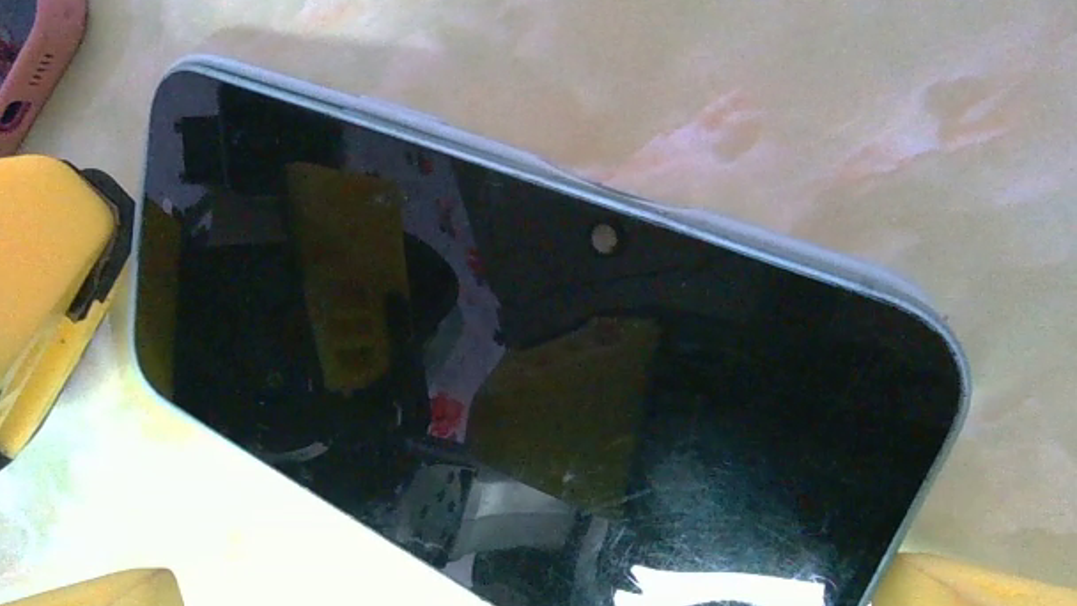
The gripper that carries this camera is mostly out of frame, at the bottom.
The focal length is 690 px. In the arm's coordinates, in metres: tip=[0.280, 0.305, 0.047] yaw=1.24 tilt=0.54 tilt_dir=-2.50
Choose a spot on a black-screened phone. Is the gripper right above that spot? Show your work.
Black-screened phone: pixel (548, 413)
Where the gripper would land: (585, 533)
Gap right in the picture ≈ -0.006 m
Gap up in the picture ≈ 0.020 m
Picture right, in the arm's axes = (cos(yaw), sin(yaw)) = (cos(1.24), sin(1.24)) = (0.325, 0.946)
Picture up, in the arm's axes = (-sin(yaw), cos(yaw)) = (-0.946, 0.325)
Move = gap right · picture right + gap up · picture up = -0.006 · (0.325, 0.946) + 0.020 · (-0.946, 0.325) = (-0.021, 0.001) m
New position = tip + move = (0.280, 0.305) + (-0.021, 0.001) = (0.259, 0.306) m
Length of the move = √((-0.021)² + 0.001²) = 0.021 m
Lined up (within 0.02 m)? 0.021 ≥ 0.02, so no
